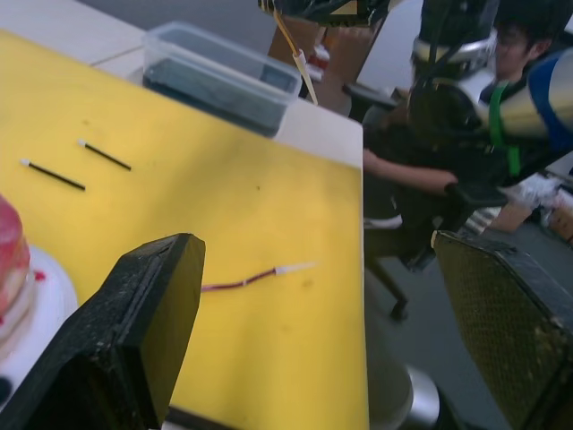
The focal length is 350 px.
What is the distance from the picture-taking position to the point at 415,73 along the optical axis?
355mm

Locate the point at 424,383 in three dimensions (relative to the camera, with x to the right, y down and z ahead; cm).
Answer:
(15.2, 18.6, 38.2)

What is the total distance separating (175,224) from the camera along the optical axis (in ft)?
0.901

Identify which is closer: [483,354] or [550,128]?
[483,354]

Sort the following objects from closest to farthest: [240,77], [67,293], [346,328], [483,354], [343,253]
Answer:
1. [483,354]
2. [67,293]
3. [346,328]
4. [343,253]
5. [240,77]

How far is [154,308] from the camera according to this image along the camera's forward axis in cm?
6.2

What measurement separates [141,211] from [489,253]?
0.825 ft

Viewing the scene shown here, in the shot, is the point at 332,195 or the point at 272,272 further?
the point at 332,195

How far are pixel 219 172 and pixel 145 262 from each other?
28.0cm

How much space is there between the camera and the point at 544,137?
30.3 centimetres

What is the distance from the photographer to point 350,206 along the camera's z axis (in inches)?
15.06

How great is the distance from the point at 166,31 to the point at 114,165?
0.283 metres

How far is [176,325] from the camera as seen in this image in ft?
0.240

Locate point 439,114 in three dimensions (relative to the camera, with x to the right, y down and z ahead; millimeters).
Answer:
(155, -99, 356)

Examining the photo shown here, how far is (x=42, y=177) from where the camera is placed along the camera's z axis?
26.8 centimetres

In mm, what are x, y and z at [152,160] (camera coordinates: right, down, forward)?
(-122, -48, 326)

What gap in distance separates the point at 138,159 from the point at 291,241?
15.7cm

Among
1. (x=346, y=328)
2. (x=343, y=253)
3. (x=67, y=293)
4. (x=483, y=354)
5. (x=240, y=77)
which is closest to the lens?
(x=483, y=354)

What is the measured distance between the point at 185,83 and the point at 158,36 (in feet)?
0.276

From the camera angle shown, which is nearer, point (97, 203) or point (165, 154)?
point (97, 203)

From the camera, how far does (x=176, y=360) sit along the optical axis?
2.91 inches

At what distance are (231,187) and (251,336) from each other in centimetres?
15.2

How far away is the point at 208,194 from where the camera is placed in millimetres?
316
